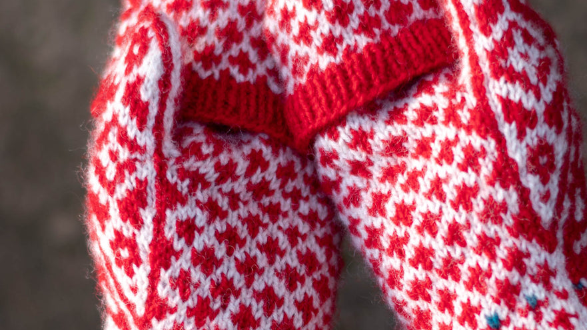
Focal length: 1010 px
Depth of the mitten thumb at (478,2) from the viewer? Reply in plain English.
It's 42.2 cm away.
